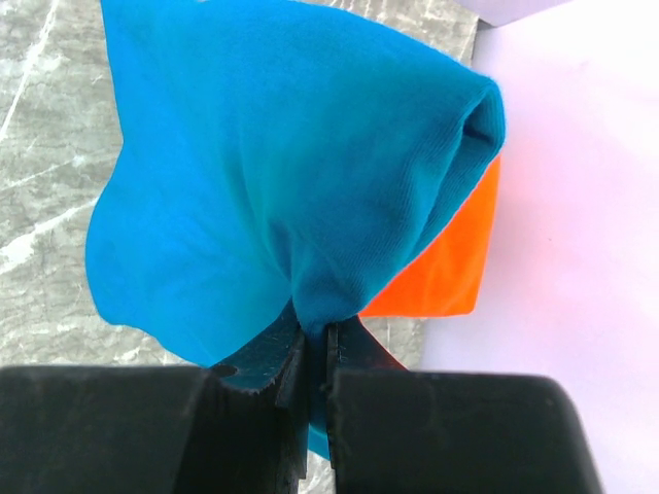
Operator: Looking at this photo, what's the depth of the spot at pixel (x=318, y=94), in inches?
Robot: roughly 4.8 in
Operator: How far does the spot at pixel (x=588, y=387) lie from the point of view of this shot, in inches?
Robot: roughly 13.0 in
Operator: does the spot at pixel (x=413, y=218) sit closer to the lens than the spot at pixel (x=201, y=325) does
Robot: yes
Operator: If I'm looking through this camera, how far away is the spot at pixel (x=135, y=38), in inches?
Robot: roughly 7.7 in
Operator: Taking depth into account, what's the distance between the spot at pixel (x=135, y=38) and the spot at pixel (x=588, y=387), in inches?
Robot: roughly 15.7 in
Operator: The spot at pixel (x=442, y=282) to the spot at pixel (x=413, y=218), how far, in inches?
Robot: roughly 10.7 in
